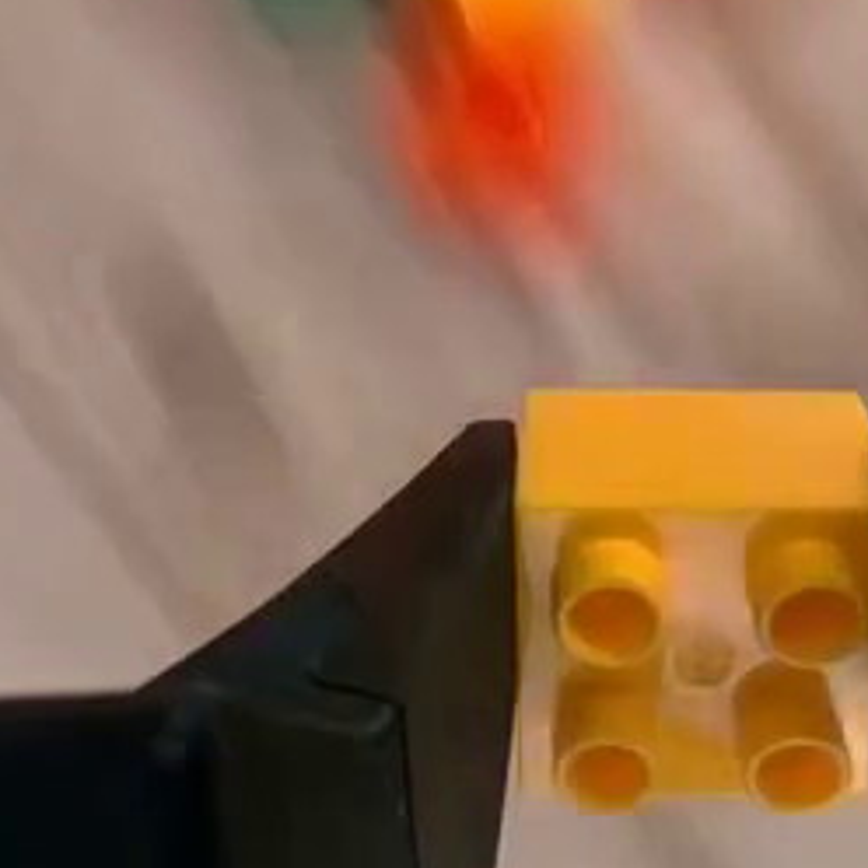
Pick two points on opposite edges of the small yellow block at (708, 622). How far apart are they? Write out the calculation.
True span ≈ 3.5 cm
Endpoints: (708, 393), (708, 796)
Span in the image = 796 − 393 = 403 px
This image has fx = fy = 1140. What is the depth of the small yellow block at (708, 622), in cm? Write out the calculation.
Distance from the camera = focal length × true span ÷ span in the image = 1140 × 3.5 ÷ 403 = 9.9 cm
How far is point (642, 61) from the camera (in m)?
0.224
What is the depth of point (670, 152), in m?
0.222
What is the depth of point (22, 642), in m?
0.200
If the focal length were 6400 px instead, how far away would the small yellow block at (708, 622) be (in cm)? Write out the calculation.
Distance from the camera = focal length × true span ÷ span in the image = 6400 × 3.5 ÷ 403 = 55.6 cm
